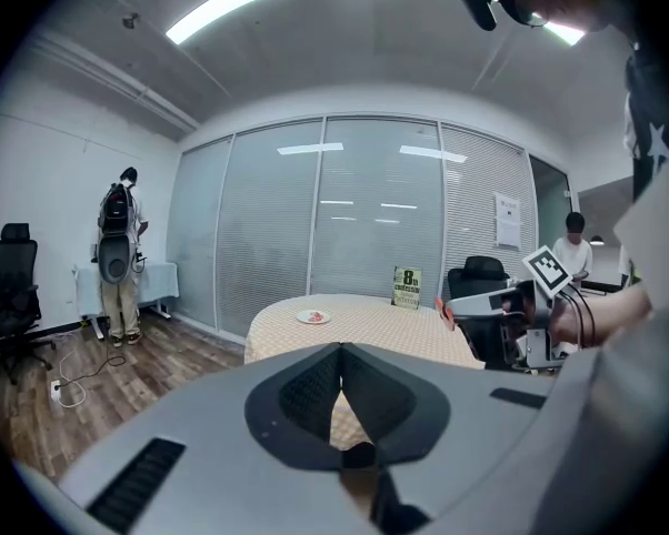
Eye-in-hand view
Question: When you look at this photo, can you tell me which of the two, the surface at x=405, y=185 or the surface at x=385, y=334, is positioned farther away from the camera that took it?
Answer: The surface at x=405, y=185.

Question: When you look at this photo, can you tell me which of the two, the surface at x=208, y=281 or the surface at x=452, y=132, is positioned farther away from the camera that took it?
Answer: The surface at x=208, y=281.

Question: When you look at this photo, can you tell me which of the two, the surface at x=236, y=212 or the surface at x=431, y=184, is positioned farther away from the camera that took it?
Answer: The surface at x=236, y=212.

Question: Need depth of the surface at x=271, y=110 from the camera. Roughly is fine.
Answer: 1.4m.

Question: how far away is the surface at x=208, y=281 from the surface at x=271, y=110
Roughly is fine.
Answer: 2.0m.

